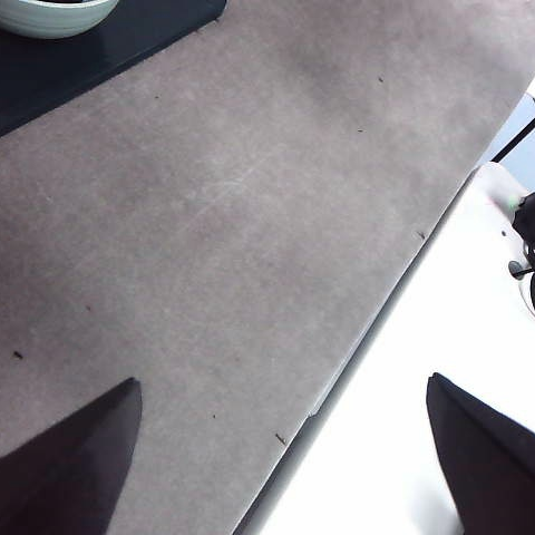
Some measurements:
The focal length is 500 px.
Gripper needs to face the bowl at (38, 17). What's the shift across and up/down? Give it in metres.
Left: 0.144 metres / up: 0.104 metres.
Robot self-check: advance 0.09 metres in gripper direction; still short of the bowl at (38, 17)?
Yep.
